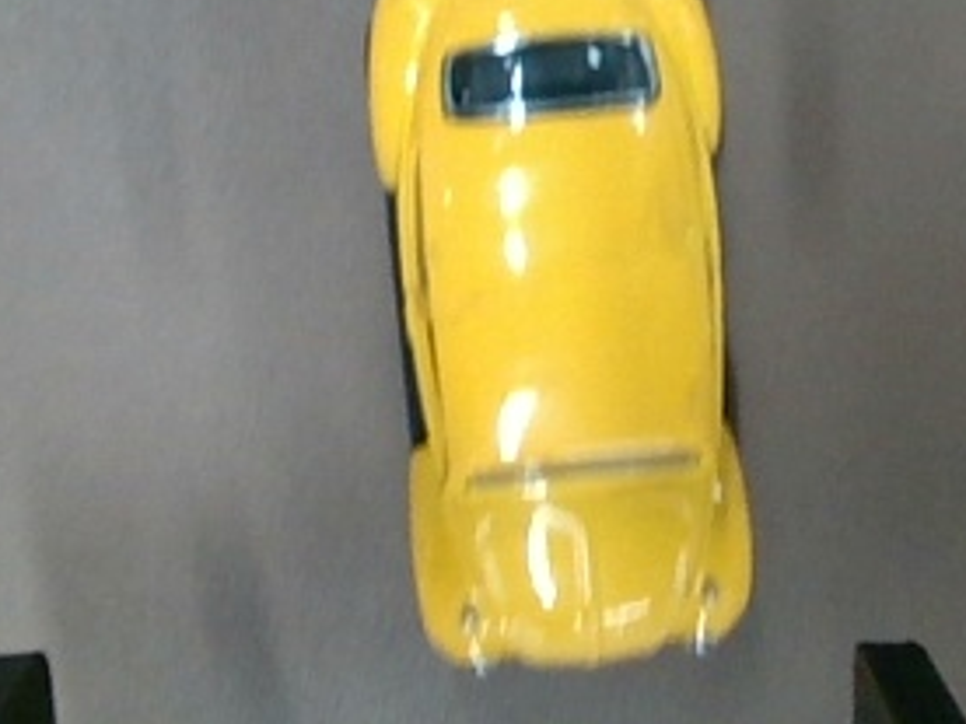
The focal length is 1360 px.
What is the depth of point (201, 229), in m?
0.197
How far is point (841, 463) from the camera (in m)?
0.208
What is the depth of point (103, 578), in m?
0.203
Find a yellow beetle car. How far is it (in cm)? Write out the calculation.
Pixel: (547, 78)
Endpoints: (397, 298), (718, 275)
Apparent size = √((718 − 397)² + (298 − 275)²) = 322 px
Physical size ≈ 4.2 cm
Distance from the camera = focal length × physical size / apparent size = 1360 × 4.2 / 322 = 17.7 cm
